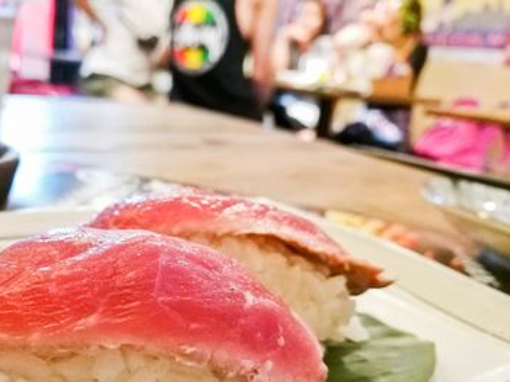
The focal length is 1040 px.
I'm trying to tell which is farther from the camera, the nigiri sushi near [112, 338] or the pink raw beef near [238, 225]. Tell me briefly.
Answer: Looks like the pink raw beef.
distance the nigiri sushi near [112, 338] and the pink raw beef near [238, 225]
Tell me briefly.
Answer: I'd say 0.058 metres.
